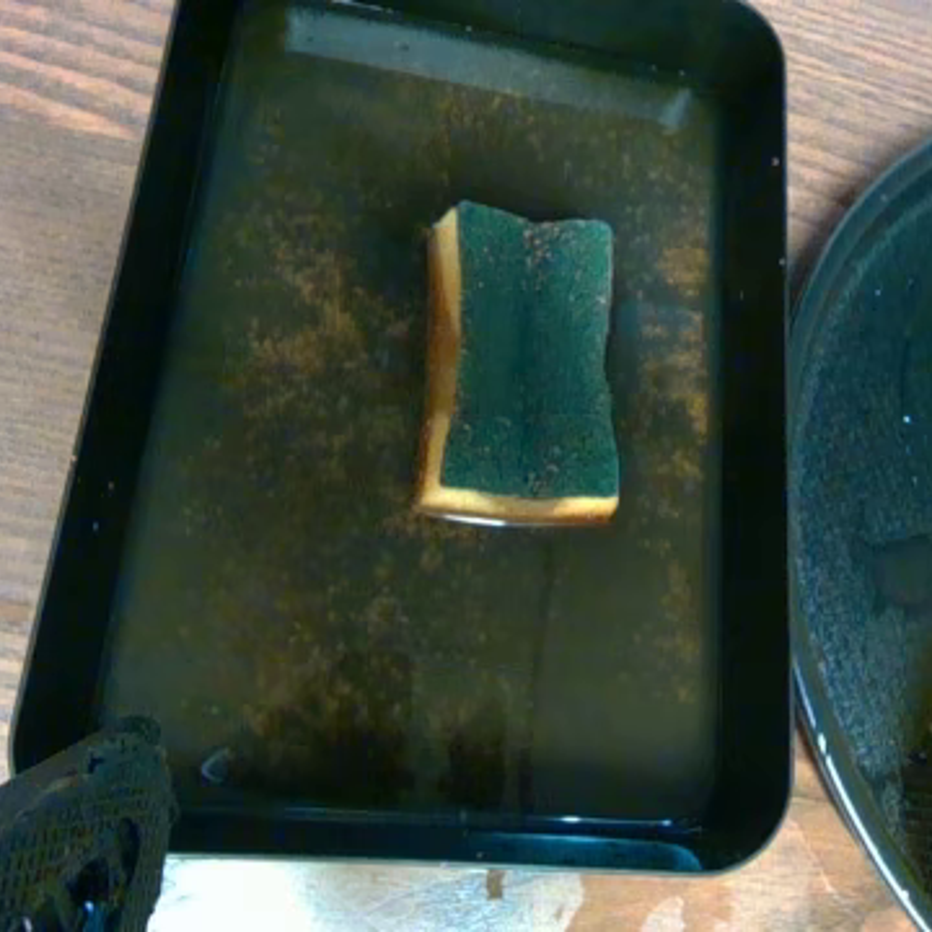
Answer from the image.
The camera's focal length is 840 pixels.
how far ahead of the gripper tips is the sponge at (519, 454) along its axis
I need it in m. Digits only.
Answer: 0.139
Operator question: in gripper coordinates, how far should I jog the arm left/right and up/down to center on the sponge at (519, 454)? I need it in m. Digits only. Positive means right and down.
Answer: -0.006, 0.027
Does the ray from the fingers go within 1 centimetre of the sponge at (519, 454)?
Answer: no
